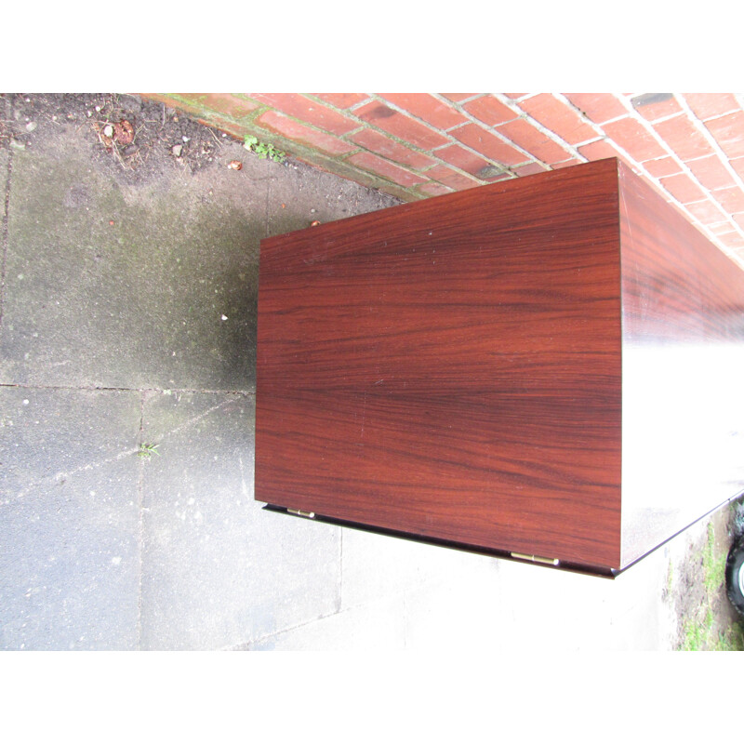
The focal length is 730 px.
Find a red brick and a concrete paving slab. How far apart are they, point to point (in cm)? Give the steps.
Red brick: pixel (308, 112), depth ≈ 131.5 cm
Concrete paving slab: pixel (222, 534), depth ≈ 137.4 cm
Difference in the image plane ≈ 78.9 cm
Depth difference = 137.4 − 131.5 = 5.9 cm
Total distance = √(difference in the image plane² + depth difference²) = √(78.9² + 5.9²) = 79.1 cm
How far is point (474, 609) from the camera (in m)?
1.86
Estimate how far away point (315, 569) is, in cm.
153.9
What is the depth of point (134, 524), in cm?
125.9
